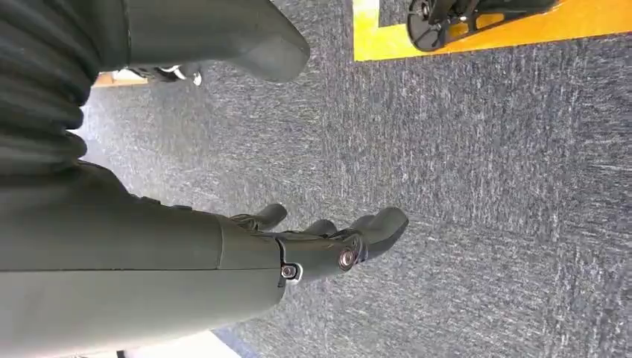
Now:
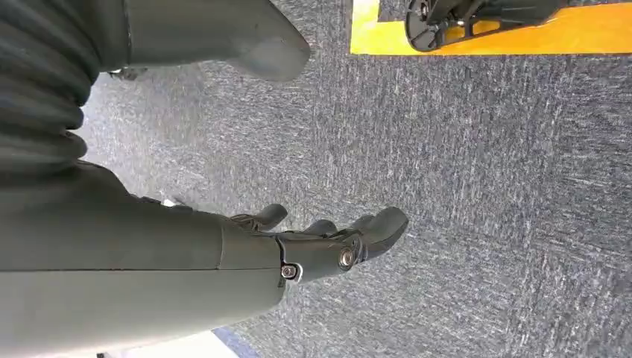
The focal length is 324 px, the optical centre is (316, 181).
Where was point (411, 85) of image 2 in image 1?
[418, 86]
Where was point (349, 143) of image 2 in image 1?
[360, 150]
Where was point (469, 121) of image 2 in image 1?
[482, 116]
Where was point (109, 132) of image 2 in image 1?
[125, 161]
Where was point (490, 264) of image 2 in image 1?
[518, 262]
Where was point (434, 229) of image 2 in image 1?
[456, 230]
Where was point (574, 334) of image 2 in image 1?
[619, 331]
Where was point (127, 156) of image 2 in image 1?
[143, 183]
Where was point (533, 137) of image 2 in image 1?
[550, 126]
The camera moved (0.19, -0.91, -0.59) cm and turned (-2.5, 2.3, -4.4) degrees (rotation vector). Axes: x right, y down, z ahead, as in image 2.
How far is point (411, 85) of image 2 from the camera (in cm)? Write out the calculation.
Match in image 1: (418, 86)
Lens distortion: small
With the camera's turn undone = (418, 86) rotated by (2.5, -2.3, 4.4) degrees = (413, 79)
Shift in y = 79 - 85 = -6 px, too small to triangulate
Estimated depth ≈ 62.6 cm
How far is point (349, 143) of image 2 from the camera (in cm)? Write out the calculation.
Match in image 1: (360, 150)
Lens distortion: small
With the camera's turn undone = (360, 150) rotated by (2.5, -2.3, 4.4) degrees = (350, 139)
Shift in y = 139 - 143 = -4 px, too small to triangulate
Estimated depth ≈ 74.7 cm
